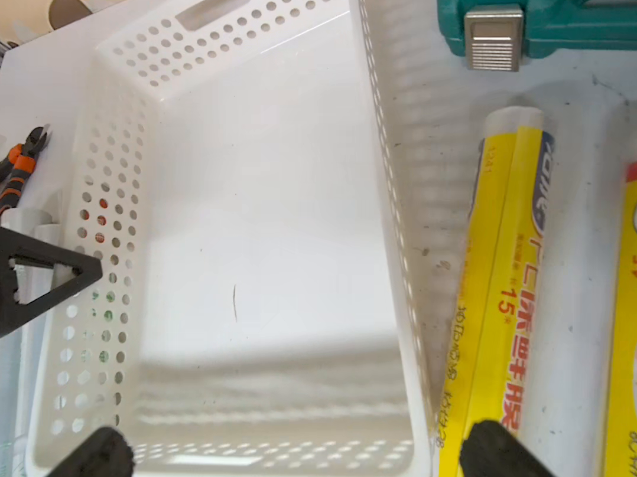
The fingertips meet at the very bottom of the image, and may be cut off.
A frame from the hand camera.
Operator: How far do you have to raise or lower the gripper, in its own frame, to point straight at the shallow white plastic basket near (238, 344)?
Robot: Go 12.2 cm down.
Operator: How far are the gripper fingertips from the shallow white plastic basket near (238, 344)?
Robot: Distance is 21.3 cm.
